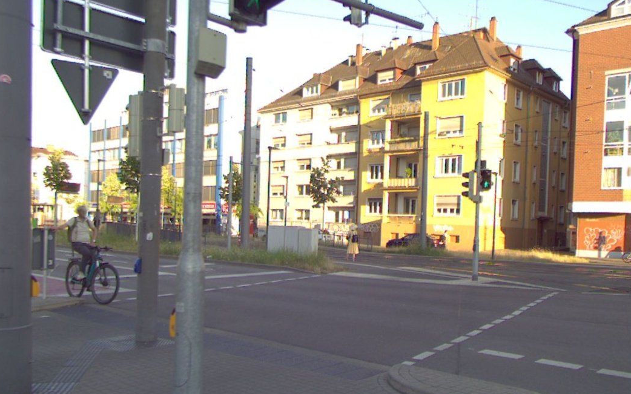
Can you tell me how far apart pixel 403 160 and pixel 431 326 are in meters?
50.7

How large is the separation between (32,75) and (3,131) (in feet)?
1.77

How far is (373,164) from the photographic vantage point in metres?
64.0

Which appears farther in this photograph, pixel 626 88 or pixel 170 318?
pixel 626 88

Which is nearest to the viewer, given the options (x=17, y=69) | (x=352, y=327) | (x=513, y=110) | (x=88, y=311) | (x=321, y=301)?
(x=17, y=69)

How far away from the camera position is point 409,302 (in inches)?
476

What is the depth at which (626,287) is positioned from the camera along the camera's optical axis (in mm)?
16214

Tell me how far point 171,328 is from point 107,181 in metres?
57.0

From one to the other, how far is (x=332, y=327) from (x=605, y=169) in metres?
41.8

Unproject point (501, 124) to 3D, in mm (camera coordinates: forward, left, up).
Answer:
(52975, -16041, 5912)

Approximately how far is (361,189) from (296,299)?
5077cm

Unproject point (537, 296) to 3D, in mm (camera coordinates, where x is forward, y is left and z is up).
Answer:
(13520, -4956, -2146)

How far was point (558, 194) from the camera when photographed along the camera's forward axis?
61.7 meters

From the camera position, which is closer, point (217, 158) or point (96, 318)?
point (96, 318)

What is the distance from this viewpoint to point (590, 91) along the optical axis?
45.9 meters

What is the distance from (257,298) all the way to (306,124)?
56.8 m

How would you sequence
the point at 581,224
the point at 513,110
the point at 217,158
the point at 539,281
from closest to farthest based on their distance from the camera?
the point at 539,281
the point at 581,224
the point at 513,110
the point at 217,158

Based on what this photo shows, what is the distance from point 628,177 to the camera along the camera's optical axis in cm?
4393

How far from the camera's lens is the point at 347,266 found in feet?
67.5

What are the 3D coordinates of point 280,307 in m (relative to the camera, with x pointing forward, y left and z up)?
(10.83, 0.65, -1.94)

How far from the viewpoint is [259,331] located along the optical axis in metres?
8.32

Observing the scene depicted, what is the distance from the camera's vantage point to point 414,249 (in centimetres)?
3615

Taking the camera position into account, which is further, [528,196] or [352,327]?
[528,196]
